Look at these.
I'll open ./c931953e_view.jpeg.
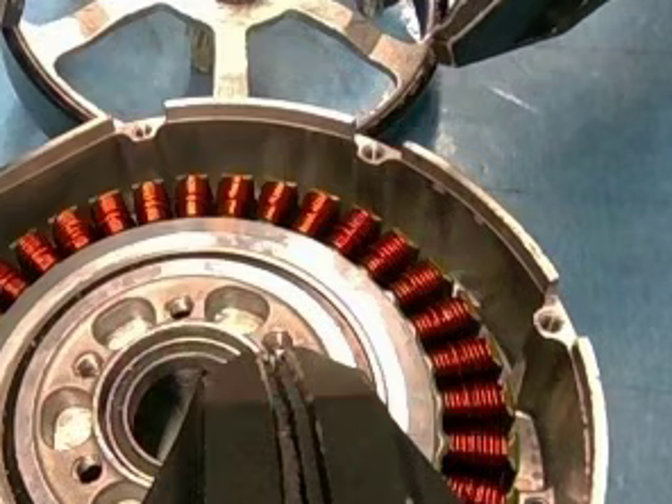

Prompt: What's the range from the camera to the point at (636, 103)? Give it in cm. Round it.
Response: 18 centimeters

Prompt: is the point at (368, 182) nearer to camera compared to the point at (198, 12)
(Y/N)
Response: Y

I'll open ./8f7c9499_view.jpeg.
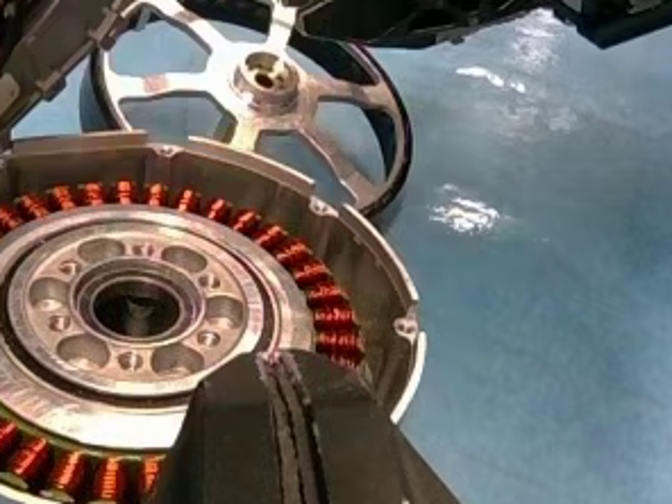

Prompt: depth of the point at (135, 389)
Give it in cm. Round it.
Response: 13 centimeters

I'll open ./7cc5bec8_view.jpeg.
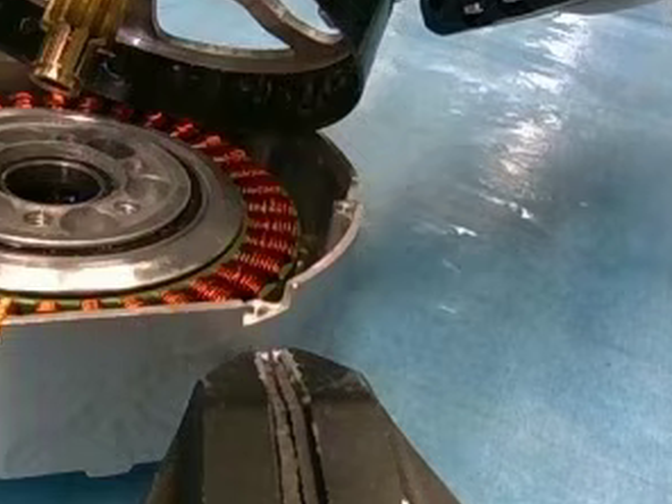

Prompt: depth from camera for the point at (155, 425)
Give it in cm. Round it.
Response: 11 centimeters

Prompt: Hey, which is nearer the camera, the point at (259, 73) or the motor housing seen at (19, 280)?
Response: the motor housing seen at (19, 280)

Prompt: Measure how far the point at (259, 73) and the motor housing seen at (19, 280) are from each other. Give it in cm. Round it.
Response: 7 centimeters

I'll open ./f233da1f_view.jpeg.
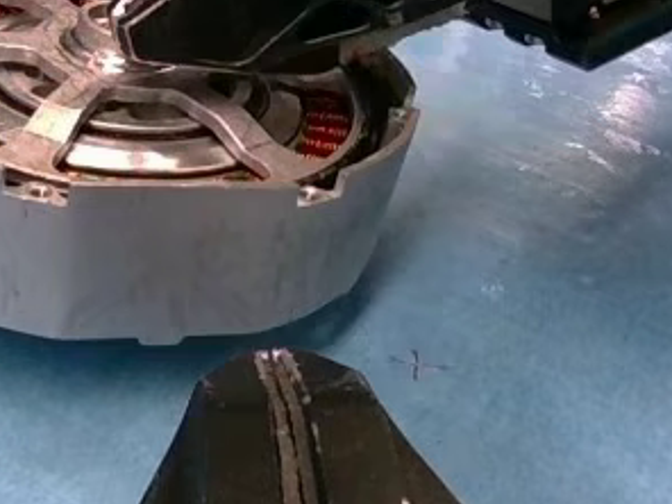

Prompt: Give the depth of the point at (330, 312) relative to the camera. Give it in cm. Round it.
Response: 15 centimeters

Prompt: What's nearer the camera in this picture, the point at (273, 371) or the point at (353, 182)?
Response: the point at (273, 371)

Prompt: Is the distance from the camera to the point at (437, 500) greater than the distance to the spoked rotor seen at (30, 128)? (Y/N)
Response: N

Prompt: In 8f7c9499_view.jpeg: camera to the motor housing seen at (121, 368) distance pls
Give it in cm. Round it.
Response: 14 centimeters

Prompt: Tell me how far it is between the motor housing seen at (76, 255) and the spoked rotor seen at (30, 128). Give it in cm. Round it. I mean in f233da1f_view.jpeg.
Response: 2 centimeters

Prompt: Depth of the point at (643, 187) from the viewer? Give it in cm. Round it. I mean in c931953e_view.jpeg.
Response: 17 centimeters

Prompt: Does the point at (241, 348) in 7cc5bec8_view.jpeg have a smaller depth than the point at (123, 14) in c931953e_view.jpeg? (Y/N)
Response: Y

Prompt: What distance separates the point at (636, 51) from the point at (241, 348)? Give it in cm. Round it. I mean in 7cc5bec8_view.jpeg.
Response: 33 centimeters

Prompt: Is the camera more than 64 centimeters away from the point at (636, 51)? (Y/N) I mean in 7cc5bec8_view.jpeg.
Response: N

